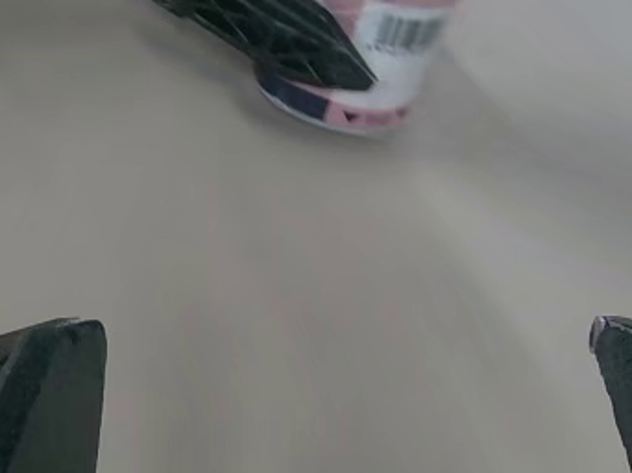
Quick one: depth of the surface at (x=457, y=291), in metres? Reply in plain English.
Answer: The surface at (x=457, y=291) sits 0.25 metres from the camera.
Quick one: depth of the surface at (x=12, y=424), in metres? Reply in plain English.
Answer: The surface at (x=12, y=424) sits 0.06 metres from the camera.
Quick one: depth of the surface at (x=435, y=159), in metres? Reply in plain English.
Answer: The surface at (x=435, y=159) sits 0.30 metres from the camera.
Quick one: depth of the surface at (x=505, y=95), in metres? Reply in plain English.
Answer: The surface at (x=505, y=95) sits 0.35 metres from the camera.
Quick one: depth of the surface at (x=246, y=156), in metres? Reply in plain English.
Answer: The surface at (x=246, y=156) sits 0.27 metres from the camera.
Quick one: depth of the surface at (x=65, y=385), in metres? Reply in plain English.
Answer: The surface at (x=65, y=385) sits 0.08 metres from the camera.
